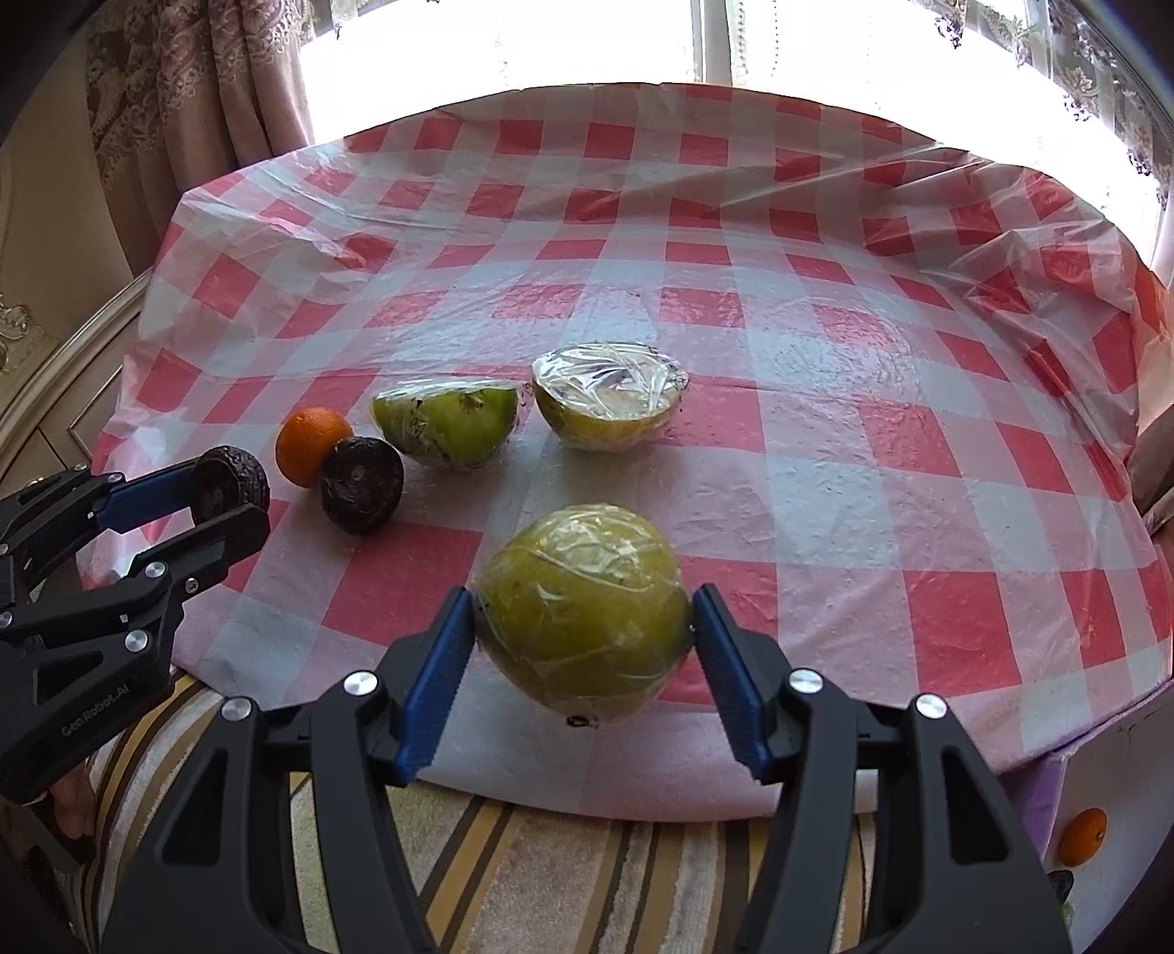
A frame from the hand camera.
> dist the orange at (307,435) to the dark round fruit at (365,468), in cm? Round it. Write numbers in words.
four centimetres
> Which has more distance from the camera: the plastic-wrapped green-yellow fruit at (585,601) or the dark round fruit at (365,468)?
the dark round fruit
> Compared to 2.2 centimetres, is the plastic-wrapped green-yellow fruit at (585,601) wider?
yes
